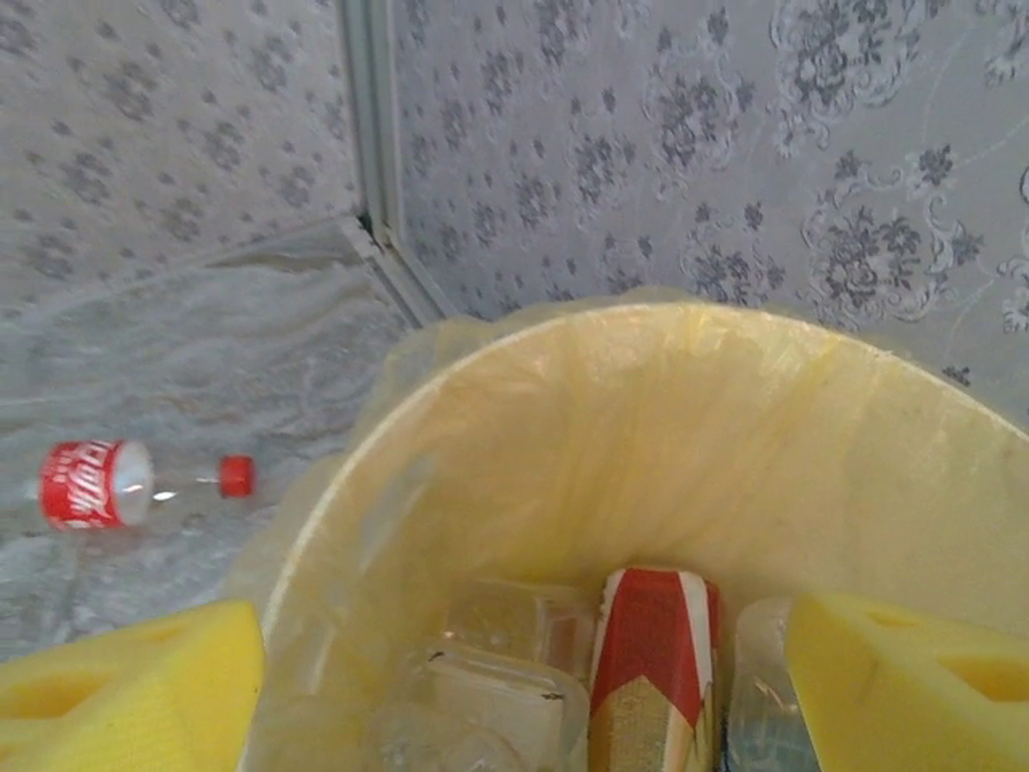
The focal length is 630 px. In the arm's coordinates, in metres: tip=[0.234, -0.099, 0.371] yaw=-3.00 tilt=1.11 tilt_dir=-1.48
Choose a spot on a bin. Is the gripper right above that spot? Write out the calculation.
Bin: at (372, 436)
Spot straight below the gripper: below the picture
Offset right in the picture ≈ -0.037 m
Offset up in the picture ≈ 0.071 m
Picture right, in the arm's axes = (cos(yaw), sin(yaw)) = (cos(-3.00), sin(-3.00)) = (-0.990, -0.141)
Picture up, in the arm's axes = (-sin(yaw), cos(yaw)) = (0.141, -0.990)
Move = offset right × picture right + offset up × picture up = -0.037 × (-0.990, -0.141) + 0.071 × (0.141, -0.990) = (0.047, -0.065) m
Target = tip + move = (0.234, -0.099) + (0.047, -0.065) = (0.281, -0.164) m
Distance to move = √(0.047² + (-0.065)²) = 0.080 m
Lined up (within 0.02 m)? 0.080 ≥ 0.02, so no
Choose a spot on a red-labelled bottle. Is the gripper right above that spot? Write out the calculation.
Red-labelled bottle: at (113, 484)
Spot straight below the gripper: below the picture
Offset right in the picture ≈ -0.246 m
Offset up in the picture ≈ 0.180 m
Picture right, in the arm's axes = (cos(yaw), sin(yaw)) = (cos(-3.00), sin(-3.00)) = (-0.990, -0.141)
Picture up, in the arm's axes = (-sin(yaw), cos(yaw)) = (0.141, -0.990)
Move = offset right × picture right + offset up × picture up = -0.246 × (-0.990, -0.141) + 0.180 × (0.141, -0.990) = (0.269, -0.144) m
Target = tip + move = (0.234, -0.099) + (0.269, -0.144) = (0.503, -0.243) m
Distance to move = √(0.269² + (-0.144)²) = 0.305 m
Lined up (within 0.02 m)? 0.305 ≥ 0.02, so no
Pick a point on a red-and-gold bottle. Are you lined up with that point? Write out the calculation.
Red-and-gold bottle: at (651, 677)
Spot straight below the gripper: below the picture
Offset right in the picture ≈ 0.086 m
Offset up in the picture ≈ 0.046 m
Picture right, in the arm's axes = (cos(yaw), sin(yaw)) = (cos(-3.00), sin(-3.00)) = (-0.990, -0.141)
Picture up, in the arm's axes = (-sin(yaw), cos(yaw)) = (0.141, -0.990)
Move = offset right × picture right + offset up × picture up = 0.086 × (-0.990, -0.141) + 0.046 × (0.141, -0.990) = (-0.079, -0.058) m
Target = tip + move = (0.234, -0.099) + (-0.079, -0.058) = (0.155, -0.157) m
Distance to move = √((-0.079)² + (-0.058)²) = 0.098 m
Lined up (within 0.02 m)? 0.098 ≥ 0.02, so no
